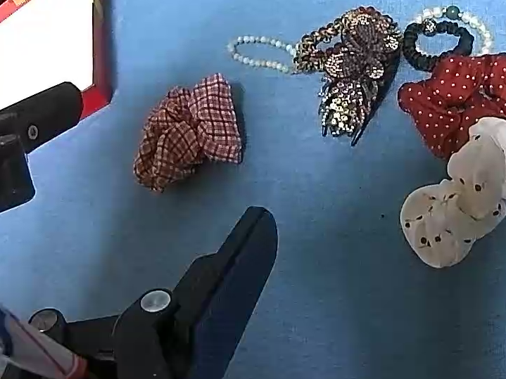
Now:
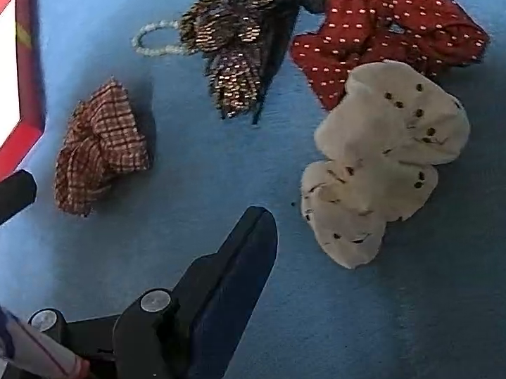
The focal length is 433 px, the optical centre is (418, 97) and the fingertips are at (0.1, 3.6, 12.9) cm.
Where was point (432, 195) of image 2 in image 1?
[500, 222]
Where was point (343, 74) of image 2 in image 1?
[446, 121]
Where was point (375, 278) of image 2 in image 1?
[448, 281]
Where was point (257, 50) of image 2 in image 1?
[375, 86]
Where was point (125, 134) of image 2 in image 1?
[226, 127]
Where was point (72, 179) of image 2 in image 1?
[162, 154]
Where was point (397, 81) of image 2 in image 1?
[505, 134]
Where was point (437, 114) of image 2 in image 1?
out of view
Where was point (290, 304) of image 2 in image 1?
[375, 294]
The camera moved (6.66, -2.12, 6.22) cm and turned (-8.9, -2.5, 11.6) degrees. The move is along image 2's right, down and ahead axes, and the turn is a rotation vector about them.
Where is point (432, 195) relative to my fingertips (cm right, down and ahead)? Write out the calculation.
Same point in image 1: (500, 222)
Lens distortion: small
With the camera's turn undone = (500, 222) rotated by (8.9, 2.5, -11.6) degrees = (533, 133)
Parallax in x = 533 - 432 = 101 px
Pixels from centre = 533 - 418 = 115 px
Depth = (focal length · move right - pixels from centre · move ahead) / parallax = (433 · 6.66 - 115 · 6.22) / 101 = (2883.78 - 715.3) / 101 = 2168.48 / 101 = 21.5 cm
Right of the camera = (x - centre x) · depth / focal length = (432 - 418) · 21.5 / 433 = 0.7 cm
Down from the camera = (y - centre y) · depth / focal length = (195 - 97) · 21.5 / 433 = 4.9 cm
Offset = (right, down, depth) - fingertips = (0.7, 4.9, 21.5) - (0.1, 3.6, 12.9) = (0.6, 1.3, 8.6) cm
If I closed now, would that point be between the fingertips? no
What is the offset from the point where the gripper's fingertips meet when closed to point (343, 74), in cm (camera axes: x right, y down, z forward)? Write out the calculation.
Same point in image 1: (446, 121)
Lens distortion: small
With the camera's turn undone = (446, 121) rotated by (8.9, 2.5, -11.6) degrees = (463, 46)
Parallax in x = 463 - 343 = 120 px
Pixels from centre = 463 - 418 = 45 px
Depth = (focal length · move right - pixels from centre · move ahead) / parallax = (433 · 6.66 - 45 · 6.22) / 120 = (2883.78 - 279.9) / 120 = 2603.88 / 120 = 21.7 cm
Right of the camera = (x - centre x) · depth / focal length = (343 - 418) · 21.7 / 433 = -3.8 cm
Down from the camera = (y - centre y) · depth / focal length = (74 - 97) · 21.7 / 433 = -1.2 cm
Offset = (right, down, depth) - fingertips = (-3.8, -1.2, 21.7) - (0.1, 3.6, 12.9) = (-3.9, -4.8, 8.8) cm
If I closed now, would that point be between the fingertips? no
